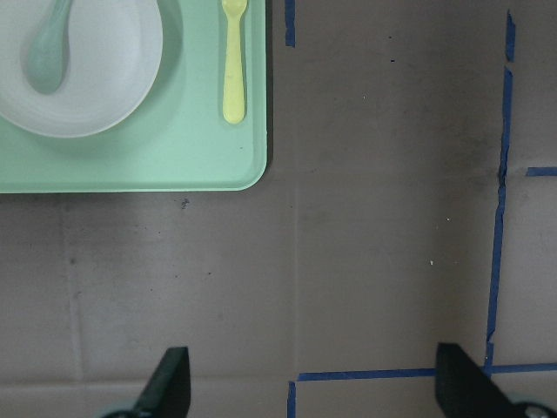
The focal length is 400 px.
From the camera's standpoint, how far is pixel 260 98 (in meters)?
0.42

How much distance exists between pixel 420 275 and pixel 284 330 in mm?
169

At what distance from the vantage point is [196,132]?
42.6cm

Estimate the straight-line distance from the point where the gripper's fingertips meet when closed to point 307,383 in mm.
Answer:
349

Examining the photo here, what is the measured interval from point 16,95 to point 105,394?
13.43 inches

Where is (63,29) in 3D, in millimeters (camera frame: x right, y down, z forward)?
(-215, -181, 401)

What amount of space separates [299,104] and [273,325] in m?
0.25

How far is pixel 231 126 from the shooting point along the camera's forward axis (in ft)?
1.40

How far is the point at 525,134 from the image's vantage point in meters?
0.44

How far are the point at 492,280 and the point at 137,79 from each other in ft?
1.48

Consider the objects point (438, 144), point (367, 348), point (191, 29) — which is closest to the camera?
point (191, 29)

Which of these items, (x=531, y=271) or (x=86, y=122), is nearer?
(x=86, y=122)

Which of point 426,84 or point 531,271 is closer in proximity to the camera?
point 426,84

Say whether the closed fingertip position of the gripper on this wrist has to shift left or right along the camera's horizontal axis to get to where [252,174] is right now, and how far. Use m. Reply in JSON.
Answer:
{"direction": "left", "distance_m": 0.041}

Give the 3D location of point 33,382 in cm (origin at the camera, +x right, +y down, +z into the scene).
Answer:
(-28.1, 19.7, 45.8)

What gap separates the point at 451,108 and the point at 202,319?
36.0 centimetres

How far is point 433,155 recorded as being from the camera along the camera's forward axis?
443mm

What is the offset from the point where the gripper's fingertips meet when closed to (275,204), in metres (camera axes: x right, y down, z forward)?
(-0.017, -0.065, 0.282)

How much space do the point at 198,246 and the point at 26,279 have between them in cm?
19.1

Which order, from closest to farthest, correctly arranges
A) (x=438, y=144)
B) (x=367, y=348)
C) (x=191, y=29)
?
(x=191, y=29)
(x=438, y=144)
(x=367, y=348)

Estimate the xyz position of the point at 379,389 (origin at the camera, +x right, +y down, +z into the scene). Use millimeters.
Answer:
(120, 214, 482)

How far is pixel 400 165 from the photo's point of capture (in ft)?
1.45

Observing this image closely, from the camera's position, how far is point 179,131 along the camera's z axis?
0.42m

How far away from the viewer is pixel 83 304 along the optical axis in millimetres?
448

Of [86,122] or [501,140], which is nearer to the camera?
[86,122]

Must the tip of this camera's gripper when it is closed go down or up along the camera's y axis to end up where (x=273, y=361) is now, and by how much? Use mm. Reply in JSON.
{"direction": "down", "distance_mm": 118}

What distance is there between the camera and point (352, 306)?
0.47 m
